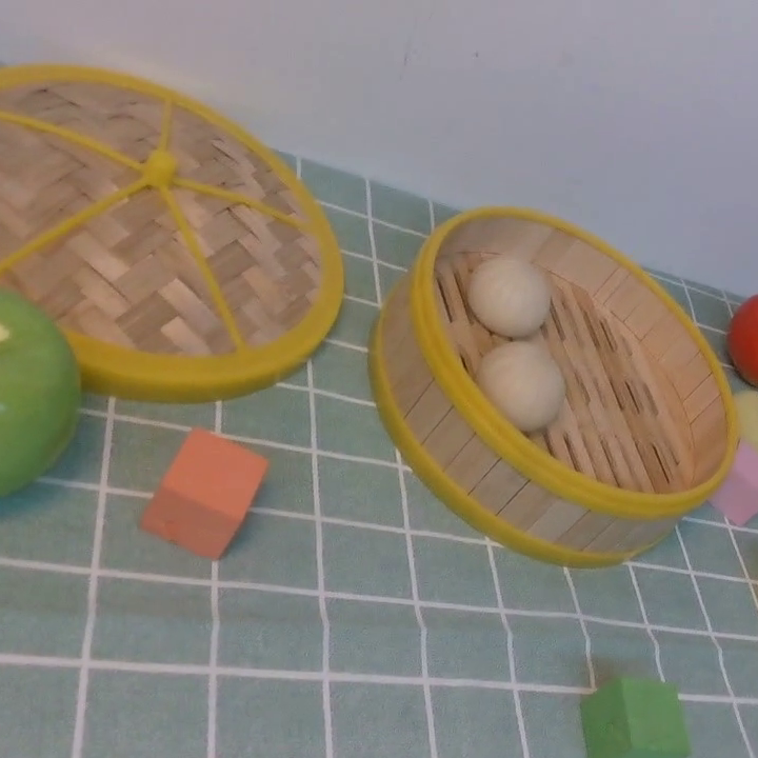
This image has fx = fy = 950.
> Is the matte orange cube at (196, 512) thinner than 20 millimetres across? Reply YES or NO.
NO.
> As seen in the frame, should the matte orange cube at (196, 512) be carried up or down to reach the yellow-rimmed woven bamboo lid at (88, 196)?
up
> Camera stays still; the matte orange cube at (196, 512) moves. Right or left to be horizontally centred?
right
